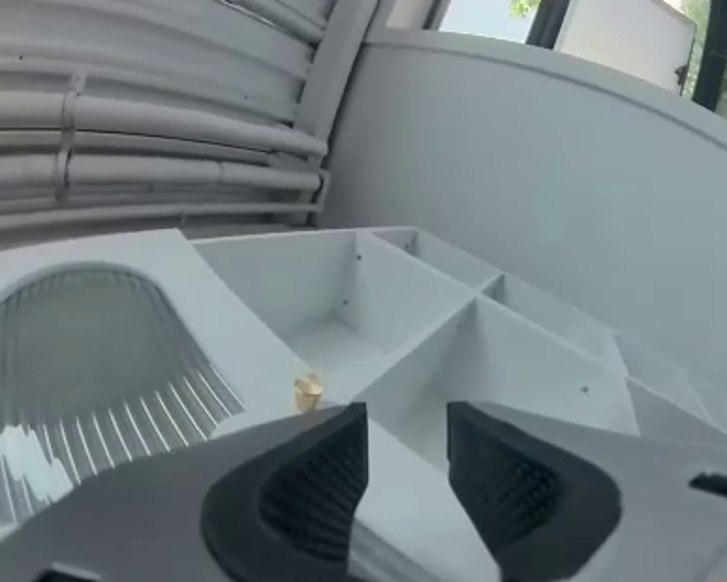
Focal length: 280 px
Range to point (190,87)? 37.8in
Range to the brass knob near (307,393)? 7.3in
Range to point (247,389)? 7.5in
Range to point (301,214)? 55.1in
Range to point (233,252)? 17.5in
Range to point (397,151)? 47.0in
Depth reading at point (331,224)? 59.7in
